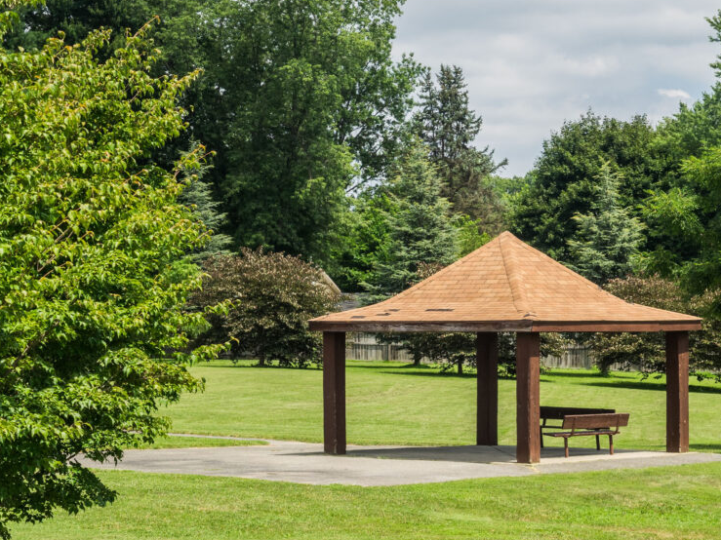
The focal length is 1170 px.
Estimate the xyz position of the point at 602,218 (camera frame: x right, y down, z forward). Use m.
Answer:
(13.21, -2.80, 63.73)

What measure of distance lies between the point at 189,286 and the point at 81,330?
1.18 metres

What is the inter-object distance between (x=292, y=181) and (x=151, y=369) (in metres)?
58.8

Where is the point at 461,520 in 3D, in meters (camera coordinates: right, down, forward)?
(1.41, 3.50, 16.24)

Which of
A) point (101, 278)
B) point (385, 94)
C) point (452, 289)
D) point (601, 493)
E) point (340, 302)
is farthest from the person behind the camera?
point (385, 94)

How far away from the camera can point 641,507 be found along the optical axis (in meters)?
17.8

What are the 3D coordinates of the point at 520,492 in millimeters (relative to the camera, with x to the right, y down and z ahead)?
(2522, 3515, 18361)

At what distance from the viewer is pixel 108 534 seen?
14639mm

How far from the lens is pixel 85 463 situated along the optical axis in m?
21.4

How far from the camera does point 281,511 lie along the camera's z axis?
16.4 metres

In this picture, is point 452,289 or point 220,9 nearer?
point 452,289

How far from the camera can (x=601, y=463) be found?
22.1 meters

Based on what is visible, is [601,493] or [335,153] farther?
[335,153]

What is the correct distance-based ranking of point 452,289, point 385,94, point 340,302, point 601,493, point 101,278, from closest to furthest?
point 101,278 < point 601,493 < point 452,289 < point 340,302 < point 385,94

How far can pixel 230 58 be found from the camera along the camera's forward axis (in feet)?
229

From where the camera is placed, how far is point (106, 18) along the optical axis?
224 ft

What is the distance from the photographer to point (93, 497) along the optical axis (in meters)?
9.24

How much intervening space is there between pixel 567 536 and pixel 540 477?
4.37m

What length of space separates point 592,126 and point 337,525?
219 feet

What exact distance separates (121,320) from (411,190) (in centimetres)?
5831

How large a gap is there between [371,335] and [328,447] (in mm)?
39132

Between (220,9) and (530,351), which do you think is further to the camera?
(220,9)

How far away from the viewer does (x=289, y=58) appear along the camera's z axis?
222 ft
